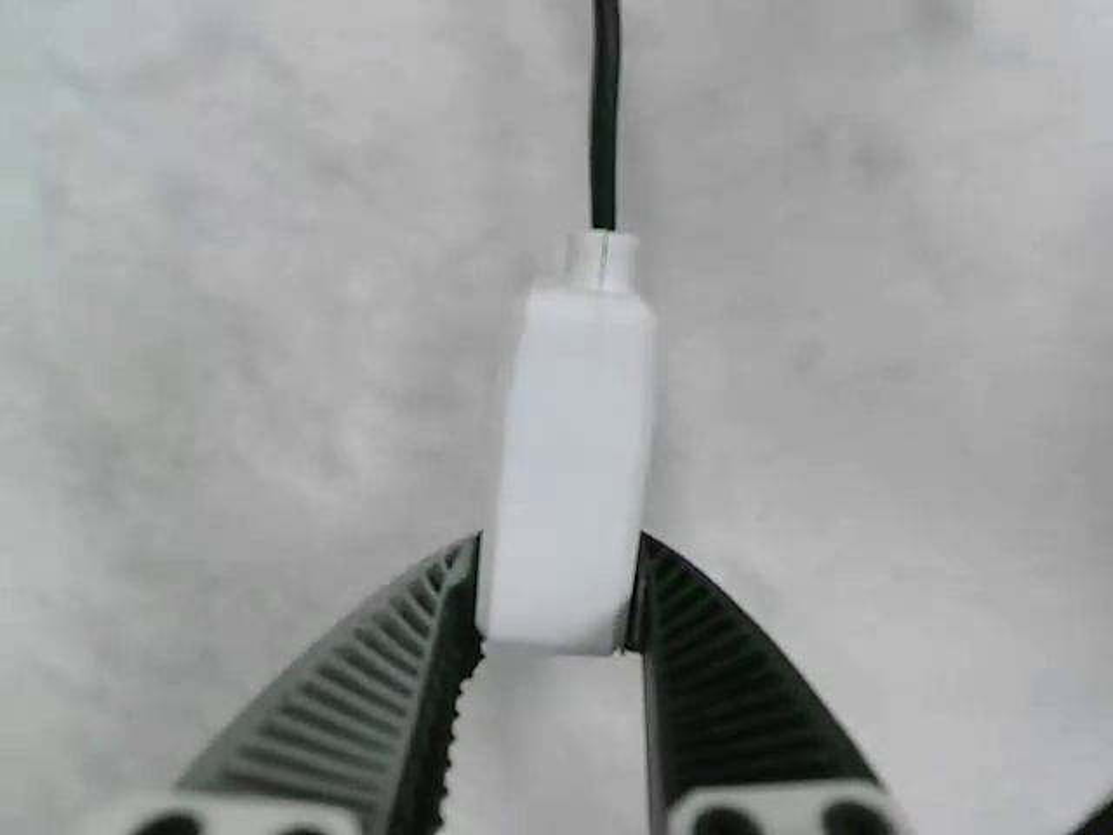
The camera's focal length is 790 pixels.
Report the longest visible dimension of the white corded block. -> 5.8 cm.
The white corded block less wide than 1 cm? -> No.
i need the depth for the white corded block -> 10.6 cm.
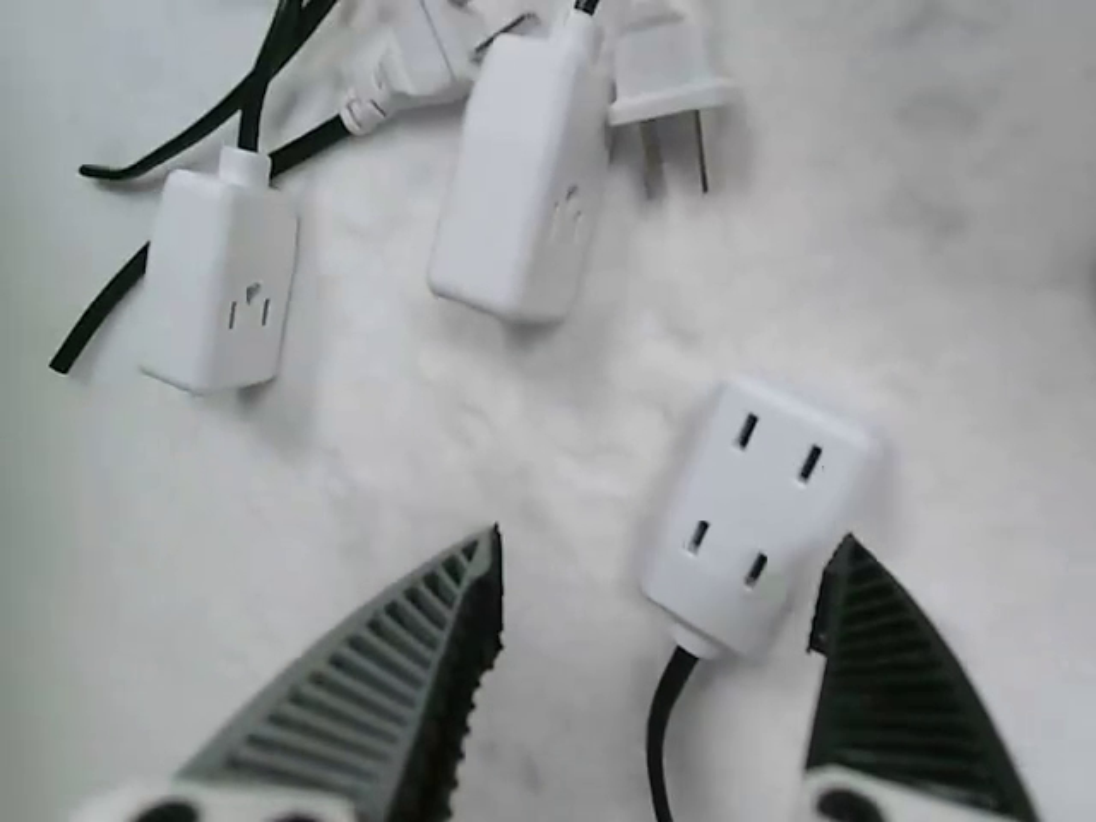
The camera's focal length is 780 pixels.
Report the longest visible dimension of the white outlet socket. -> 4.9 cm.
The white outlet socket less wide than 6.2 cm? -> Yes.
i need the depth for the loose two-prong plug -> 13.7 cm.
